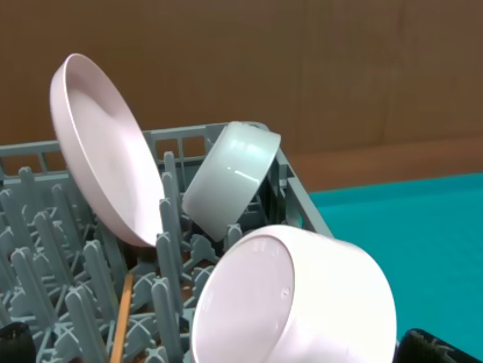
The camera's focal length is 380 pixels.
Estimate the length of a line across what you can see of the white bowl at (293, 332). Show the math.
True span: about 10.6 cm
Edge pixels: (194, 322), (395, 322)
Span in pixels = 395 - 194 = 201 px
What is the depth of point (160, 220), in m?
0.319
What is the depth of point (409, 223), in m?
0.414
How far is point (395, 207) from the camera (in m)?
0.447
